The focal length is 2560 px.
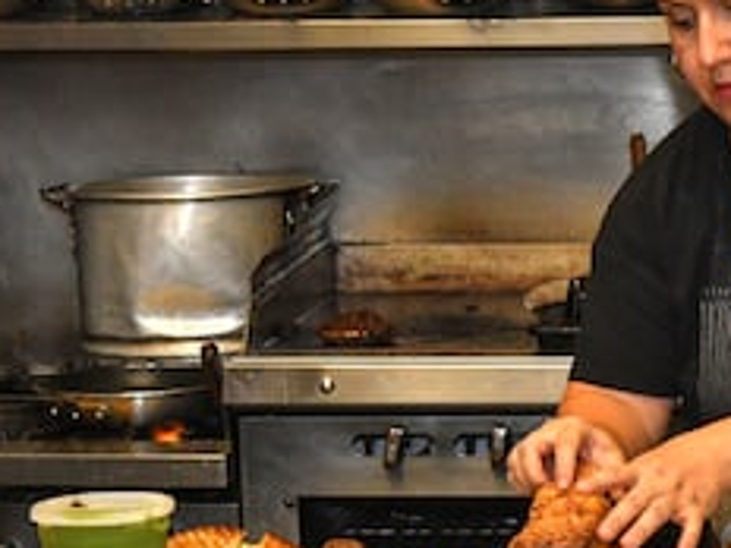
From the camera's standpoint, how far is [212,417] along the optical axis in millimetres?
5035

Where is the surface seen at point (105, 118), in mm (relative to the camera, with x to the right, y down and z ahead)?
(-579, -348, 5778)

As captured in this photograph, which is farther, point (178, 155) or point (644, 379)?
point (178, 155)

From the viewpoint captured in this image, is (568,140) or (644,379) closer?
(644,379)

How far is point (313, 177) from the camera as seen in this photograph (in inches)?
221

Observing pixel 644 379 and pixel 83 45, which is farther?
pixel 83 45

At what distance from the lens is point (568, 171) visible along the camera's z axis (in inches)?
223

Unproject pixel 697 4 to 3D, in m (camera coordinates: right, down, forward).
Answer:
(0.44, -0.35, 3.34)

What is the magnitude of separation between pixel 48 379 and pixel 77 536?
271 cm

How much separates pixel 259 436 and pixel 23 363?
3.59ft

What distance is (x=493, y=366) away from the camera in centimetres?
478

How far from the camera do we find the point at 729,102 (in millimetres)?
3388

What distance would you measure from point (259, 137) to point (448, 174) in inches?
16.9

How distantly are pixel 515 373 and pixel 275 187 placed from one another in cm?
79

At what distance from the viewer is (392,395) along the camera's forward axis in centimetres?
481

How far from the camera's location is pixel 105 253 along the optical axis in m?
5.28

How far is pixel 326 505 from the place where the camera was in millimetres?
4925

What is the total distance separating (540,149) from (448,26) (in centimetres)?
70

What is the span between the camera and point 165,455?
4817 millimetres

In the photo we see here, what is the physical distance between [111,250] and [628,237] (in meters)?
1.86

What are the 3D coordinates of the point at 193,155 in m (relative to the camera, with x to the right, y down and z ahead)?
(-0.38, -0.26, 5.74)
